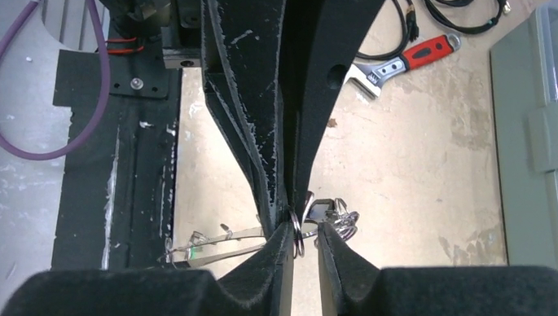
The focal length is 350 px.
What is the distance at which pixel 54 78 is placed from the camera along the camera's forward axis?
0.412m

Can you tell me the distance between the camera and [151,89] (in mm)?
433

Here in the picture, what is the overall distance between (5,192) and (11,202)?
0.012 metres

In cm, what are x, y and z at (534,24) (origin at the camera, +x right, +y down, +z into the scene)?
(38.4, -20.1, 48.9)

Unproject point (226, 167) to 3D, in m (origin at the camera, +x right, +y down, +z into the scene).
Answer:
(-0.063, 0.011, 0.445)

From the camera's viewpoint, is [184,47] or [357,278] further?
[184,47]

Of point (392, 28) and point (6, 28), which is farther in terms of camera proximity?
point (392, 28)

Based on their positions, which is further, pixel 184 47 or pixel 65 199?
pixel 65 199

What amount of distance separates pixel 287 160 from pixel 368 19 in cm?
6.3

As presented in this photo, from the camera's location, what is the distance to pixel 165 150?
0.431 m

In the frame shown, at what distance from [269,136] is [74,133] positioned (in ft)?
1.151

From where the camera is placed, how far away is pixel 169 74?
441mm

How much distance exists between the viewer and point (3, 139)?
38.5 cm

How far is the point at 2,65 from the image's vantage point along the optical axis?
402 mm

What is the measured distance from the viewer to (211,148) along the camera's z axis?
44.5 cm

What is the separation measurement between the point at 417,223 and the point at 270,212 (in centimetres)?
40.6

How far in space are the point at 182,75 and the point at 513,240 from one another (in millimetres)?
533

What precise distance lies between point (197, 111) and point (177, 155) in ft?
0.199

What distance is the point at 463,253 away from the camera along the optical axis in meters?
0.505

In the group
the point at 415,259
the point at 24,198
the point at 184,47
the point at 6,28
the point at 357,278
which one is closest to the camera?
the point at 357,278

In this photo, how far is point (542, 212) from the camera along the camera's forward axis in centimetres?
45.6

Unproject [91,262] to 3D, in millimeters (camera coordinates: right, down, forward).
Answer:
(-194, 109, 387)

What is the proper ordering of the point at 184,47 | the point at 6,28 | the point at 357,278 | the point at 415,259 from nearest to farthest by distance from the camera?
the point at 357,278 < the point at 184,47 < the point at 6,28 < the point at 415,259
